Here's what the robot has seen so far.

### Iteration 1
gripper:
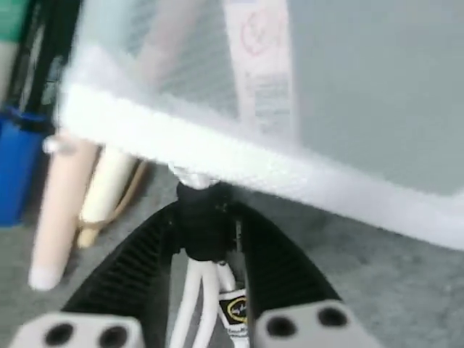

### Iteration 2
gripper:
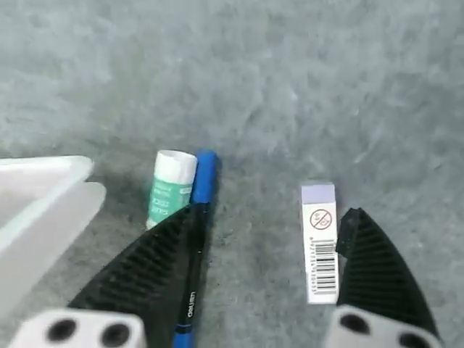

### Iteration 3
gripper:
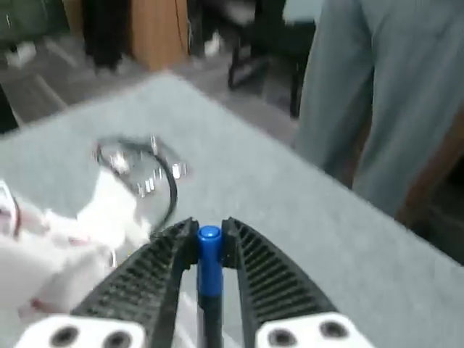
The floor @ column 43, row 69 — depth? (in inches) about 80.4 inches
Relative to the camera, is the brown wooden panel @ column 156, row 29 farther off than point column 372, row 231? yep
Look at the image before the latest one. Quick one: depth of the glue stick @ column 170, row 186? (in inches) about 6.1 inches
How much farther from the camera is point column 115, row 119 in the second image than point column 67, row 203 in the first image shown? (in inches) 2.5 inches
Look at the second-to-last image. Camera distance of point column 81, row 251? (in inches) about 7.3 inches
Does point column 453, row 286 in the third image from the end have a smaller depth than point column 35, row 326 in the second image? nope
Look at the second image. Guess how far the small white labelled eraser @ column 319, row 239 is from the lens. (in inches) about 6.1 inches
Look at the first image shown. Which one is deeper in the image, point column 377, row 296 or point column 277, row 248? point column 377, row 296
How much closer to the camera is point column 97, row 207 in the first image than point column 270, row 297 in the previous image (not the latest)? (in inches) 2.6 inches
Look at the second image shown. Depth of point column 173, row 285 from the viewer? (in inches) about 3.9 inches
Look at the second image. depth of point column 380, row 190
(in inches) about 6.3 inches
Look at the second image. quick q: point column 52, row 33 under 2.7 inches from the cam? nope
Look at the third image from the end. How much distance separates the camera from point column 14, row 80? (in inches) about 3.7 inches
